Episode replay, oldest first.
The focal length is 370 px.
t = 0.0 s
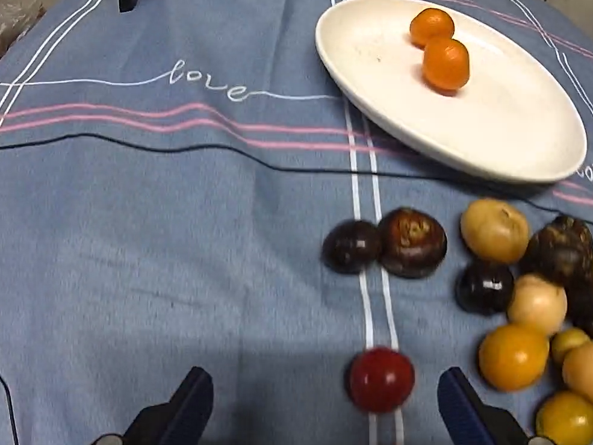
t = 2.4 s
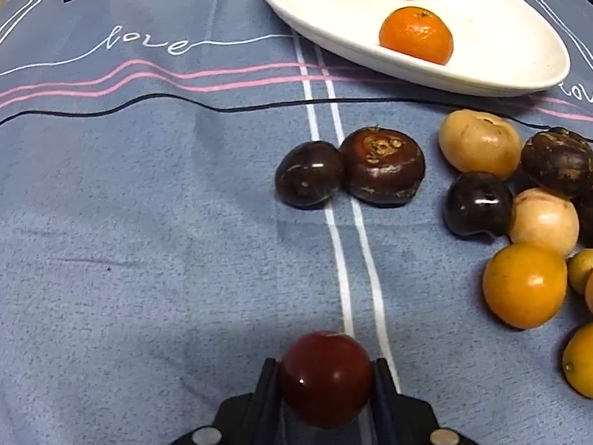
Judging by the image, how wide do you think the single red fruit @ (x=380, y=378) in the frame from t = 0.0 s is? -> 0.032 meters
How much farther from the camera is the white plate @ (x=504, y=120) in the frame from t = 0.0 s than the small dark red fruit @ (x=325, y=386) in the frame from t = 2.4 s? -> 0.176 meters
